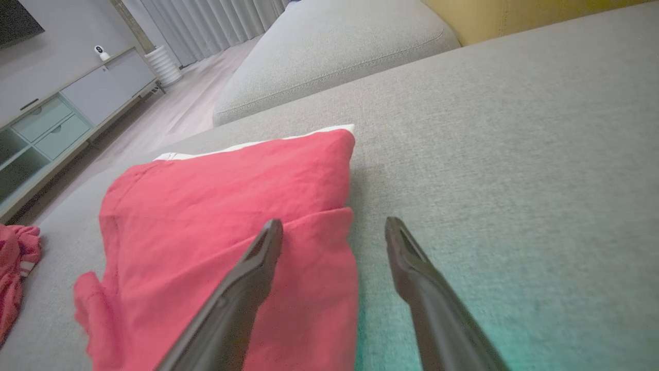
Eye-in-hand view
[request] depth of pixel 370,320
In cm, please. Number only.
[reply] 11.9
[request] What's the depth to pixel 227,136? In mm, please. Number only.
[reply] 328
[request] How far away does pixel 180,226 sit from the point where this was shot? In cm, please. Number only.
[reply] 12.7
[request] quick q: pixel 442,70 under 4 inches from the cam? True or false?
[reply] False
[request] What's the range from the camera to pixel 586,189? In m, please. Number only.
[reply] 0.123
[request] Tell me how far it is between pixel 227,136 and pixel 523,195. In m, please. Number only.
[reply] 0.317
